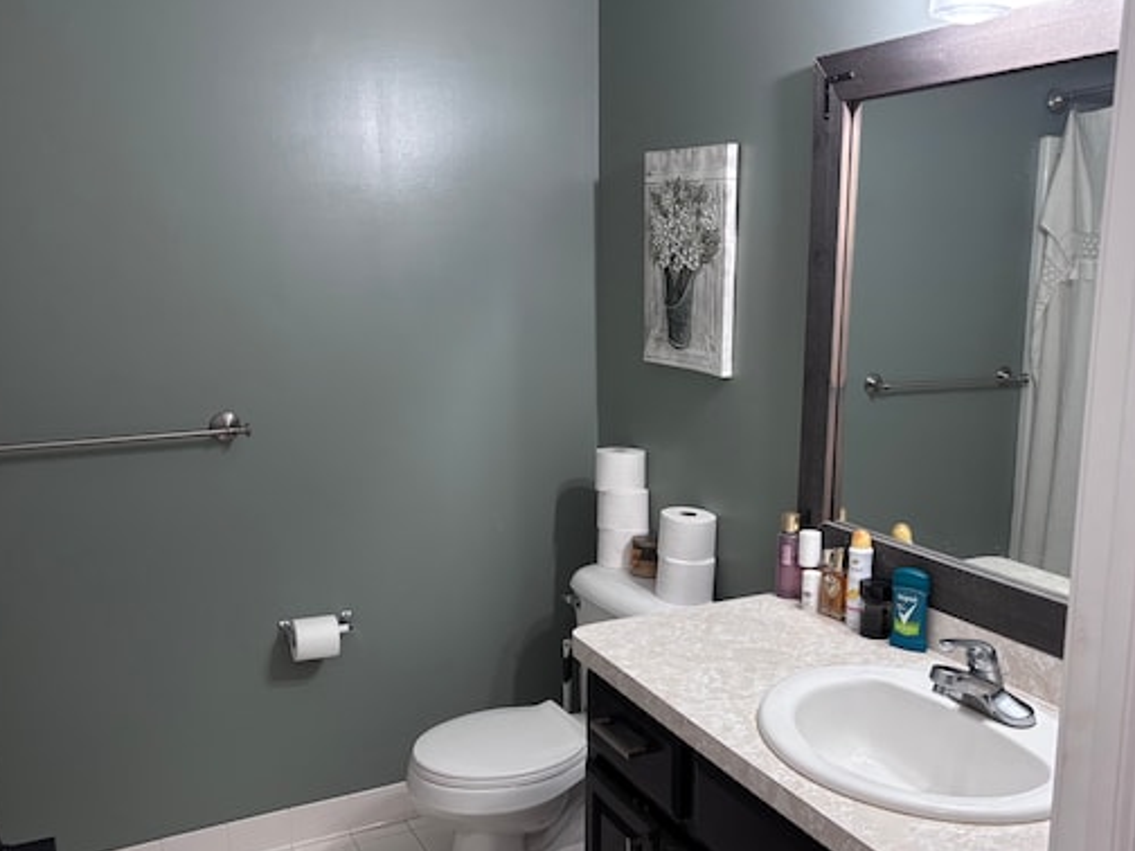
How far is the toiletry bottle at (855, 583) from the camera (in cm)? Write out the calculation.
Edge pixels: (862, 528), (855, 630)
Actual size ≈ 18.7 cm
Apparent size = √((862 - 855)² + (630 - 528)²) = 102 px
Focal length ≈ 1100 px
Distance from the camera = focal length × actual size / apparent size = 1100 × 18.7 / 102 = 201.7 cm
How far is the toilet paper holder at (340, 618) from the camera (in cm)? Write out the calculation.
Edge pixels: (280, 628), (353, 615)
Actual size ≈ 18.8 cm
Apparent size = √((353 - 280)² + (628 - 615)²) = 74 px
Distance from the camera = focal length × actual size / apparent size = 1100 × 18.8 / 74 = 279.5 cm
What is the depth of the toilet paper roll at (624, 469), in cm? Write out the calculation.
Edge pixels: (594, 469), (646, 469)
Actual size ≈ 12.9 cm
Apparent size = 646 - 594 = 52 px
Distance from the camera = focal length × actual size / apparent size = 1100 × 12.9 / 52 = 272.9 cm
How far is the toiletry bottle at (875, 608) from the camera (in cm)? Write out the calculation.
Edge pixels: (877, 577), (874, 639)
Actual size ≈ 11.0 cm
Apparent size = √((877 - 874)² + (639 - 577)²) = 62 px
Distance from the camera = focal length × actual size / apparent size = 1100 × 11.0 / 62 = 195.2 cm
